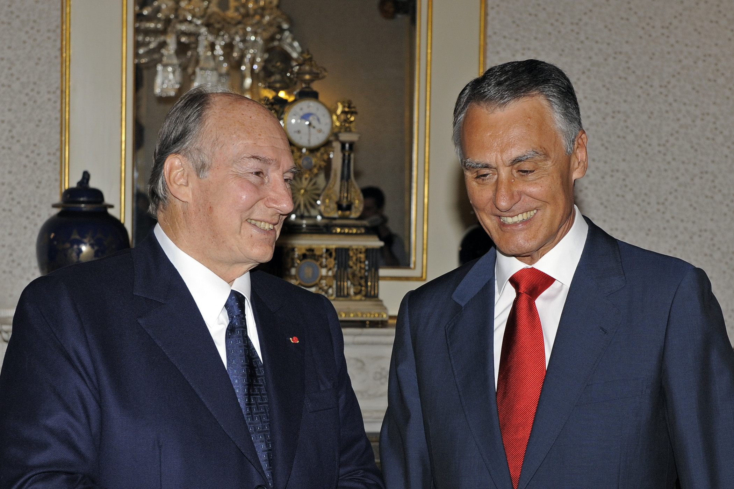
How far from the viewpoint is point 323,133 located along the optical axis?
3668 millimetres

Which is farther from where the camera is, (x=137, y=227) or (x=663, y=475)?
(x=137, y=227)

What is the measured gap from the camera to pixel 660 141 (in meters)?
4.13

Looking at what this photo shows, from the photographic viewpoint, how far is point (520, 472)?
1518 mm

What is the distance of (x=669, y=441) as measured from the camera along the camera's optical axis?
1.52 meters

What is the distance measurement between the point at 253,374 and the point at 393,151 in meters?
2.60

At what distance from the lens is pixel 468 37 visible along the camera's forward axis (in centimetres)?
406

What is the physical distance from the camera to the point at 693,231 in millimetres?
4160

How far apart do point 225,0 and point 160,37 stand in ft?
1.26

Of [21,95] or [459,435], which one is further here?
[21,95]

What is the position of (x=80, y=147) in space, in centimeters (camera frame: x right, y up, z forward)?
(-142, 48, 382)

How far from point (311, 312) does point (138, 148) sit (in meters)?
2.34

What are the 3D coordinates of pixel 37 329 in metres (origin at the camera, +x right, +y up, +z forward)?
(-0.61, -0.16, 1.44)

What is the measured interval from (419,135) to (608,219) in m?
1.12

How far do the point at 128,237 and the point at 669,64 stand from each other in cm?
293

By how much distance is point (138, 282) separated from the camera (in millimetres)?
1591

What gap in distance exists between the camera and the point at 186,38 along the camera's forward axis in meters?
3.93

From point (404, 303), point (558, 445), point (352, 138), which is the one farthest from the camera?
point (352, 138)

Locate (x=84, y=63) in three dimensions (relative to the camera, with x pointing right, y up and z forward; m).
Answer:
(-1.40, 0.90, 3.80)

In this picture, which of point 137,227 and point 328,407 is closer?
point 328,407

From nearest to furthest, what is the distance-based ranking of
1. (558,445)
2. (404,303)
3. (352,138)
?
(558,445)
(404,303)
(352,138)

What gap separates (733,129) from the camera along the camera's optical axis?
163 inches

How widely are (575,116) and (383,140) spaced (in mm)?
2410
